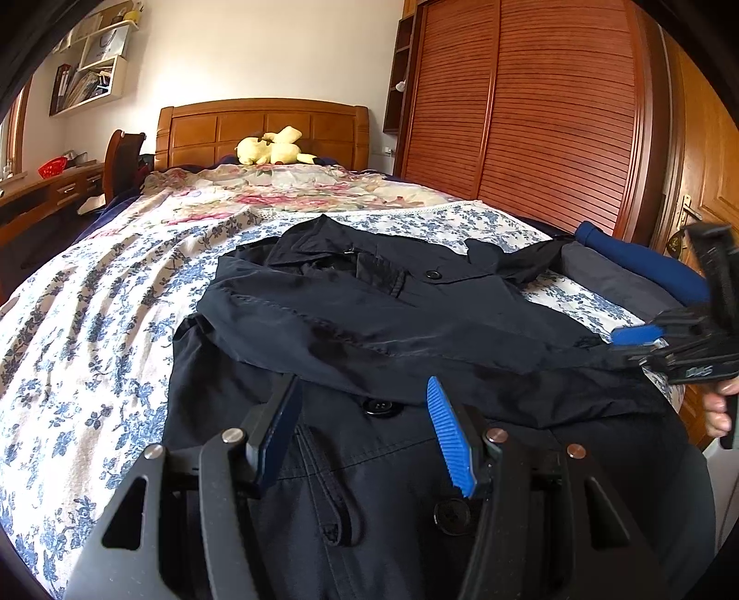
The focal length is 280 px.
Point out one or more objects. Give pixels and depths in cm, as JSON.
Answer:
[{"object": "dark coat", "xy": [393, 323], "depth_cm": 30.0}]

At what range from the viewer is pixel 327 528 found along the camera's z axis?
0.105 meters

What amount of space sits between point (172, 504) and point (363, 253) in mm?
418

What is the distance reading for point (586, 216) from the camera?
69.9cm

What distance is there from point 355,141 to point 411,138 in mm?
449

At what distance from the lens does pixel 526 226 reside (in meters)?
0.744

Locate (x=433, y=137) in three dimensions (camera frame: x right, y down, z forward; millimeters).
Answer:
(369, -939, 1343)

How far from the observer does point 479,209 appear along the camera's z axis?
0.821 meters

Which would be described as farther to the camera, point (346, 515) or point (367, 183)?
point (367, 183)

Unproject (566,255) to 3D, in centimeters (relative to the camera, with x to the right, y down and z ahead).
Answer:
(42.5, -10.8, 48.9)

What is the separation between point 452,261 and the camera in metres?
0.471

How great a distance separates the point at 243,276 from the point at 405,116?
1.687 metres

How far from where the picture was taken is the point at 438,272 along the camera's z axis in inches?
17.39

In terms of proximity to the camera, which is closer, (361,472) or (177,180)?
(361,472)

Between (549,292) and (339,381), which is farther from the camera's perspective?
(549,292)

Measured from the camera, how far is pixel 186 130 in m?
1.249

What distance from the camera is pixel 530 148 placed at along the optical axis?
0.831m

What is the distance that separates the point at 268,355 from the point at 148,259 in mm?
368
